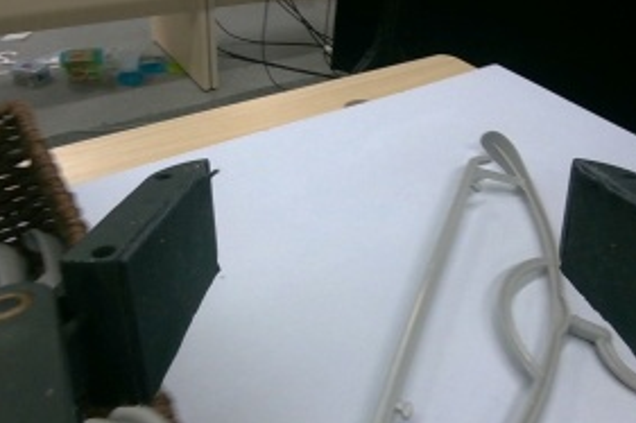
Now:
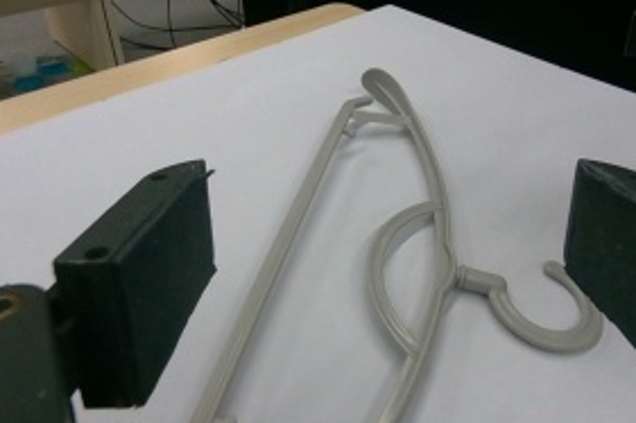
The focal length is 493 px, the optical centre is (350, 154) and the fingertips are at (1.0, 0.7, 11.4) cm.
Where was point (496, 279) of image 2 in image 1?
[603, 330]
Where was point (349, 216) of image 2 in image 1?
[477, 259]
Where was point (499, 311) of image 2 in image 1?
[604, 356]
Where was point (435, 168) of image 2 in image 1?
[547, 227]
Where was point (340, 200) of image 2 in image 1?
[468, 245]
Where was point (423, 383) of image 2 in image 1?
[545, 403]
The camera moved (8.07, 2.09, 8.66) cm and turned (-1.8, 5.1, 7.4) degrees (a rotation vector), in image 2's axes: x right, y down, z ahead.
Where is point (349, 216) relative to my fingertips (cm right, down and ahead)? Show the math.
Match in image 1: (477, 259)
Lens distortion: small
With the camera's turn undone = (477, 259) rotated by (1.8, -5.1, -7.4) degrees = (442, 227)
Parallax in x = 442 − 349 = 93 px
Pixels from centre = 442 − 350 = 92 px
Depth = (focal length × move right − pixels from centre × move ahead) / parallax = (493 × 8.07 − 92 × 8.66) / 93 = (3978.51 − 796.72) / 93 = 3181.79 / 93 = 34.2 cm
Right of the camera = (x − centre x) × depth / focal length = (349 − 350) × 34.2 / 493 = -0.1 cm
Down from the camera = (y − centre y) × depth / focal length = (216 − 154) × 34.2 / 493 = 4.3 cm
Offset = (right, down, depth) − fingertips = (-0.1, 4.3, 34.2) − (1.0, 0.7, 11.4) = (-1.1, 3.6, 22.8) cm
Between the fingers? no
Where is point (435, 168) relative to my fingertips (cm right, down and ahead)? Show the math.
Match in image 1: (547, 227)
Lens distortion: small
With the camera's turn undone = (547, 227) rotated by (1.8, -5.1, -7.4) degrees = (504, 187)
Parallax in x = 504 − 435 = 69 px
Pixels from centre = 504 − 350 = 154 px
Depth = (focal length × move right − pixels from centre × move ahead) / parallax = (493 × 8.07 − 154 × 8.66) / 69 = (3978.51 − 1333.64) / 69 = 2644.87 / 69 = 38.3 cm
Right of the camera = (x − centre x) × depth / focal length = (435 − 350) × 38.3 / 493 = 6.6 cm
Down from the camera = (y − centre y) × depth / focal length = (168 − 154) × 38.3 / 493 = 1.1 cm
Offset = (right, down, depth) − fingertips = (6.6, 1.1, 38.3) − (1.0, 0.7, 11.4) = (5.6, 0.4, 26.9) cm
Between the fingers? no
